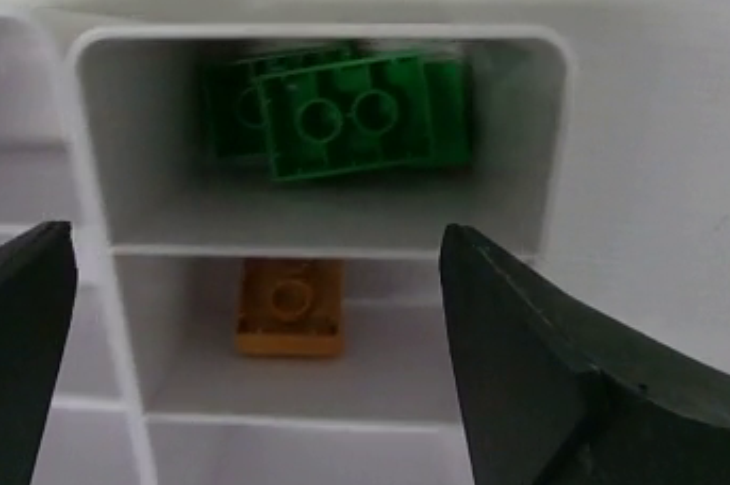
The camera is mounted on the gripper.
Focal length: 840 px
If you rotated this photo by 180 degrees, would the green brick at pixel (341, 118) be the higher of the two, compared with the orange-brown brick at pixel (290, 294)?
No.
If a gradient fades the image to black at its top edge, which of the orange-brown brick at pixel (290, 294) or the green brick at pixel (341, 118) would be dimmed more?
The green brick.
